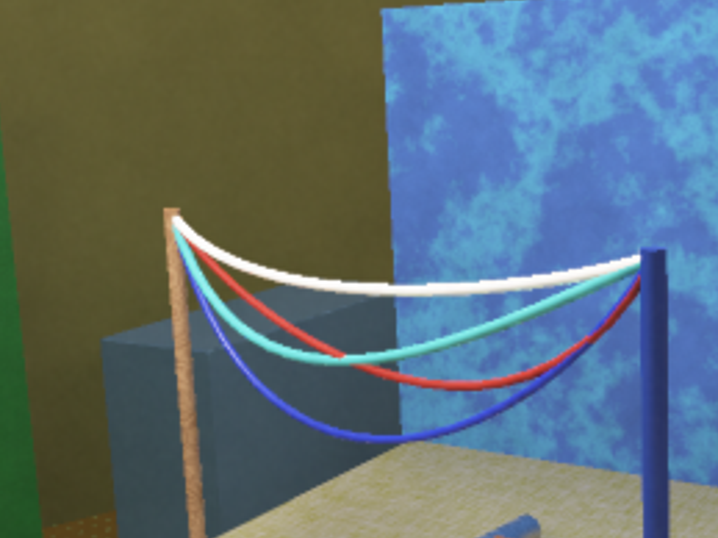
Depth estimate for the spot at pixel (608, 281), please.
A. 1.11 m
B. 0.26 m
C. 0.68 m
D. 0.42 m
C.
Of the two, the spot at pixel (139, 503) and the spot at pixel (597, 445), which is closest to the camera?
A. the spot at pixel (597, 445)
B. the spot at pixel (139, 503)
A.
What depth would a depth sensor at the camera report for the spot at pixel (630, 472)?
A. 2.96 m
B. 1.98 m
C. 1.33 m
C.
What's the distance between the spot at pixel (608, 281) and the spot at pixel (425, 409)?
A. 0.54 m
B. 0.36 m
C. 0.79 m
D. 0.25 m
C.
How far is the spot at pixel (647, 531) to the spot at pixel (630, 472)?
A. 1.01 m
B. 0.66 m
B.
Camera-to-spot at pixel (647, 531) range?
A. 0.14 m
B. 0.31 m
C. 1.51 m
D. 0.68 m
D.
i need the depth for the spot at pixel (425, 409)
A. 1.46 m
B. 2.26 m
A.
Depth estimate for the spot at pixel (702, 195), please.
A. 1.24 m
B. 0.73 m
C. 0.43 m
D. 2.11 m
A.
